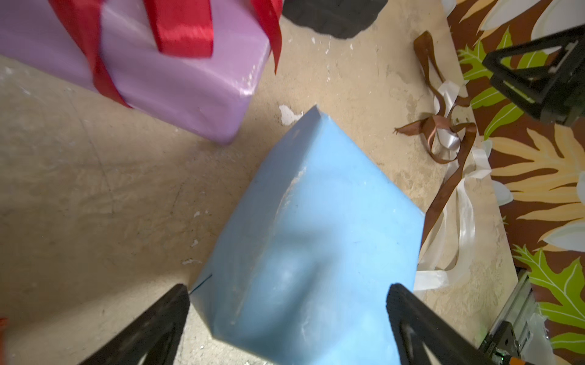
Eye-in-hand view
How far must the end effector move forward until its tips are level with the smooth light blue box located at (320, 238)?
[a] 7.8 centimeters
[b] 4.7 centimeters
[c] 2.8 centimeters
c
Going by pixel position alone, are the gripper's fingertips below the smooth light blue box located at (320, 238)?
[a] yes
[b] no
a
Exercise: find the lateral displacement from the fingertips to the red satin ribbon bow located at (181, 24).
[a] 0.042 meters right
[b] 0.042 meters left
b
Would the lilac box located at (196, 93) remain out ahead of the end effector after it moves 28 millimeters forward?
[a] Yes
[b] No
a
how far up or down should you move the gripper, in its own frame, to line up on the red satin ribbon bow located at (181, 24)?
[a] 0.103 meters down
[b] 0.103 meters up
b
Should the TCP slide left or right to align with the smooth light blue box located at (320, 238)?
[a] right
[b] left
a
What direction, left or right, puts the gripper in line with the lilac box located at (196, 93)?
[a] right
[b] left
b
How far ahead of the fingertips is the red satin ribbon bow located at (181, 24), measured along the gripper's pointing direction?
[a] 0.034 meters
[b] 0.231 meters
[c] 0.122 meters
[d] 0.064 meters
a
